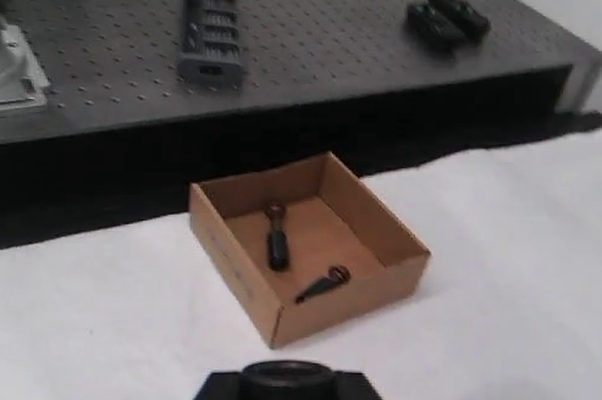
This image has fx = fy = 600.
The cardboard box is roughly 157 millimetres across.
